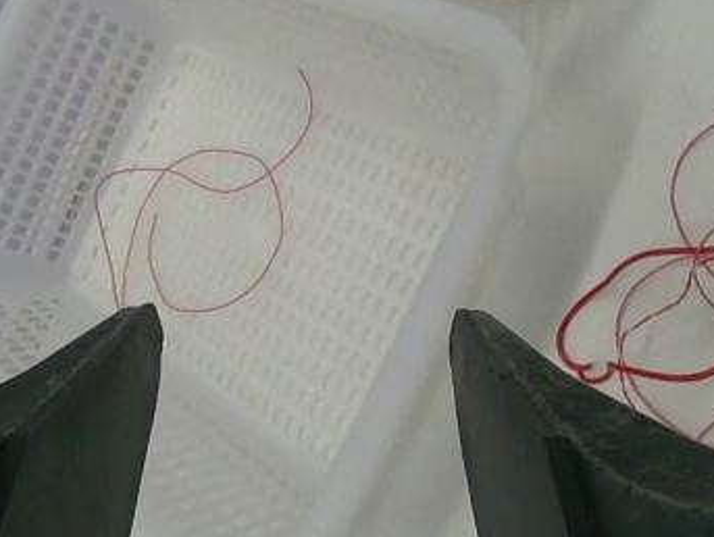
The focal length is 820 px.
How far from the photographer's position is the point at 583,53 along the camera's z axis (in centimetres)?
39.7

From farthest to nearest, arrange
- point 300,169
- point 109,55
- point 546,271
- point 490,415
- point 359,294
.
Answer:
point 109,55, point 300,169, point 359,294, point 546,271, point 490,415

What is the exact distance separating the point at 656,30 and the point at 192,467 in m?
0.307

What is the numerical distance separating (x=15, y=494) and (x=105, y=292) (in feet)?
1.539

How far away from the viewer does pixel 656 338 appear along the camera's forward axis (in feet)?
1.169

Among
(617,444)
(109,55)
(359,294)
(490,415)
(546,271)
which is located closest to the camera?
(617,444)

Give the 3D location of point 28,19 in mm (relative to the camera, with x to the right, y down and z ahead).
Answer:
(-199, -151, 480)

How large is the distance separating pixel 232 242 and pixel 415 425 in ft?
0.520

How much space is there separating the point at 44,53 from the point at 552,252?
330 millimetres

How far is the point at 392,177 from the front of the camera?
435 millimetres

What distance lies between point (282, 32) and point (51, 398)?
351 millimetres

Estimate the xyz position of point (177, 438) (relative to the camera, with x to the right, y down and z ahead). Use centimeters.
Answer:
(-9.4, 8.9, 42.9)

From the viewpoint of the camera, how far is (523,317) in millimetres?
389

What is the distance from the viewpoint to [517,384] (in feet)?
0.342

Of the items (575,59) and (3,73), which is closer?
(575,59)

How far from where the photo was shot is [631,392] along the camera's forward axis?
0.358m

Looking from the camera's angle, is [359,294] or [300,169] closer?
[359,294]

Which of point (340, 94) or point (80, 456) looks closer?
point (80, 456)

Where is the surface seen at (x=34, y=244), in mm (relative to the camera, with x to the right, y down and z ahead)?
(-214, -16, 532)

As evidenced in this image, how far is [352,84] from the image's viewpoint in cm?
43.0

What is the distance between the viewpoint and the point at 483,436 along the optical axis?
118 mm

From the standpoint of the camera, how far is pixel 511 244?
1.307 ft

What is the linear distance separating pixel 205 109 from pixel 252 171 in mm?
64
